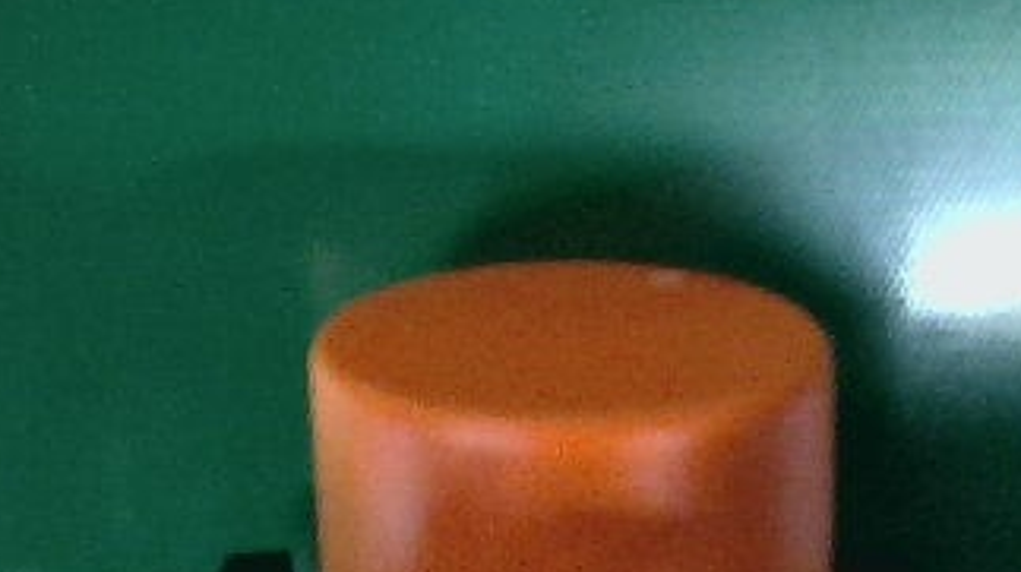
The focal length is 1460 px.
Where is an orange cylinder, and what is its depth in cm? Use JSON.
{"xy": [576, 456], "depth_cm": 11.1}
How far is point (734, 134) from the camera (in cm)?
14.9
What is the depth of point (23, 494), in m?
0.150
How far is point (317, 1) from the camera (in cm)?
14.4
